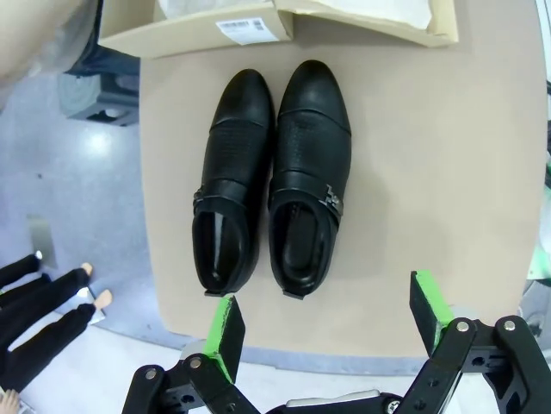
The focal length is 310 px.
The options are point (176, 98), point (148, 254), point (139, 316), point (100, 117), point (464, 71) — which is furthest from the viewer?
point (139, 316)

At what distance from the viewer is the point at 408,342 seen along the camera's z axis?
428 millimetres

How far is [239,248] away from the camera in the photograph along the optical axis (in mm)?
342

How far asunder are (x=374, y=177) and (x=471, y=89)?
0.597ft

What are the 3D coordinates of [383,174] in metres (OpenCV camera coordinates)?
(0.135, -0.048, 0.381)

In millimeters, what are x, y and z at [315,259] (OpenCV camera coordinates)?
(42, 52, 342)

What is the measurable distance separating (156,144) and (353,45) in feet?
1.00

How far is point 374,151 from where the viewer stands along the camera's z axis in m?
0.38

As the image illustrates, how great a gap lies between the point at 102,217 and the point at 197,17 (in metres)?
1.62

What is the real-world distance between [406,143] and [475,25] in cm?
20.5

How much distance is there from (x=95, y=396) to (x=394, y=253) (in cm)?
282.0

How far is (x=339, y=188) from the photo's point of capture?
347mm

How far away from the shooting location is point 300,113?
13.44 inches

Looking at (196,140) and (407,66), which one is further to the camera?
(196,140)

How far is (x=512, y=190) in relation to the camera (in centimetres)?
35.0

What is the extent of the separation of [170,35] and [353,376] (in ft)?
5.71

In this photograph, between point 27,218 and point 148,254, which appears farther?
point 27,218

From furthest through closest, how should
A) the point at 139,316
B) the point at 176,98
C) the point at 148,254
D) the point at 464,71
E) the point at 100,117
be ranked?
the point at 139,316, the point at 148,254, the point at 100,117, the point at 176,98, the point at 464,71

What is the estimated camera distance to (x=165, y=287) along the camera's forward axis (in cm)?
48.1

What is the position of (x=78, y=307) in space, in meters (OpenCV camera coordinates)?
(-1.222, 0.584, 1.591)

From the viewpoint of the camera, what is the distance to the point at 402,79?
1.143ft

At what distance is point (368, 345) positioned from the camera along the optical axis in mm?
440

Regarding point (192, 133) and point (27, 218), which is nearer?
point (192, 133)
